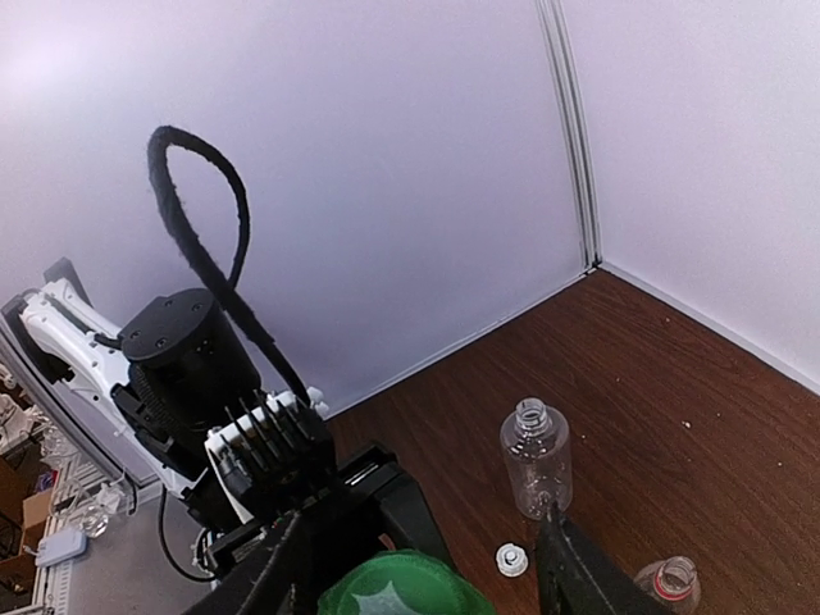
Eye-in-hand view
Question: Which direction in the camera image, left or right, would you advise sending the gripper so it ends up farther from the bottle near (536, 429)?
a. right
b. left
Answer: b.

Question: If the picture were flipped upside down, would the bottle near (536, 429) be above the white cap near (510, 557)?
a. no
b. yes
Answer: a.

